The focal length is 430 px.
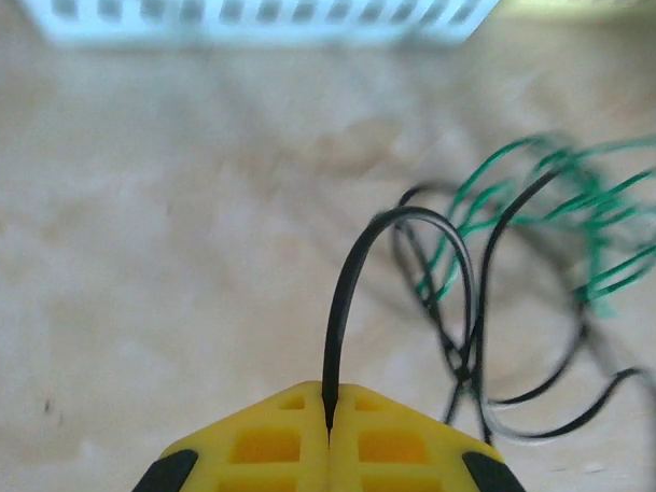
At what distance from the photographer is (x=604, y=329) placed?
0.194 metres

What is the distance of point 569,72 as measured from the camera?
0.231 metres

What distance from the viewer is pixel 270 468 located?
0.196 ft

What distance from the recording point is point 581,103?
227 mm

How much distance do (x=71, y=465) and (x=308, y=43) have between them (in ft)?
0.632

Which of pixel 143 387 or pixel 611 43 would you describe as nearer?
pixel 143 387

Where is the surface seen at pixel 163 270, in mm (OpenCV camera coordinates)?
(-62, 9, 158)

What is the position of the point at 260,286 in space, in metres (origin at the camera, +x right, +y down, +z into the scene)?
(-0.026, 0.016, 0.164)

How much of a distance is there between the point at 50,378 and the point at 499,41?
0.255m

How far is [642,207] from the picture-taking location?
0.715 ft

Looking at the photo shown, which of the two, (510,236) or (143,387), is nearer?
(143,387)

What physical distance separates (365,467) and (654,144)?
0.259 m

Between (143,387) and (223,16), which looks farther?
(223,16)

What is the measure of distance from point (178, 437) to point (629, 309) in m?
0.207

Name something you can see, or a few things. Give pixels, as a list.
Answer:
- green cables [570, 222]

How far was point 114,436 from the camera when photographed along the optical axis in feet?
0.461

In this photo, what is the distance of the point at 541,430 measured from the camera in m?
0.175

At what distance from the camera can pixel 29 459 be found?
134 millimetres
